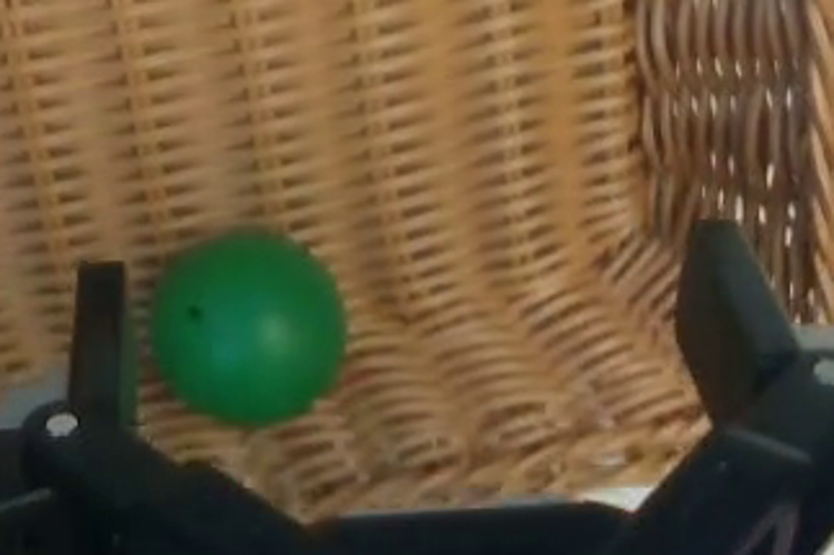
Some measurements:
<question>The ball near column 249, row 326 width?</question>
<answer>I'd say 1.7 inches.</answer>
<question>What's the distance from my viewpoint to the ball near column 249, row 326?</question>
<answer>Its depth is about 13.5 inches.</answer>
